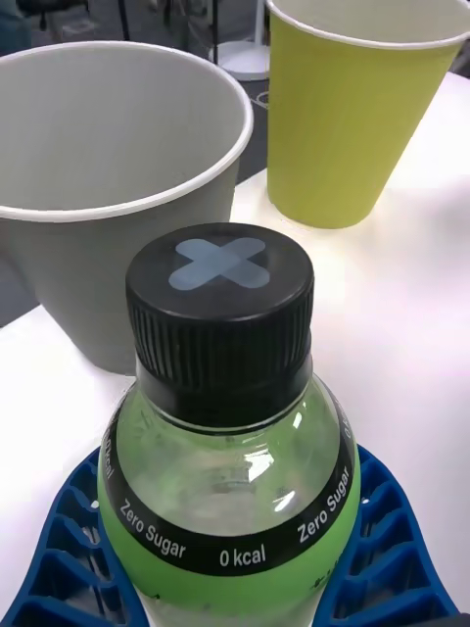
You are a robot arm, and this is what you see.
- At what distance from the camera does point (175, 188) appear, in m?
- Roughly 0.203 meters.
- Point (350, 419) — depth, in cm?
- Point (350, 419) sits about 37.0 centimeters away.
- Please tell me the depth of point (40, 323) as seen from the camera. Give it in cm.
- The depth is 41.9 centimeters.
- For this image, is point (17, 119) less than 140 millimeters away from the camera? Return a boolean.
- false
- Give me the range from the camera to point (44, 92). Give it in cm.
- About 30.8 centimeters.
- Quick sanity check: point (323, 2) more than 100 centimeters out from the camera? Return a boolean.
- false
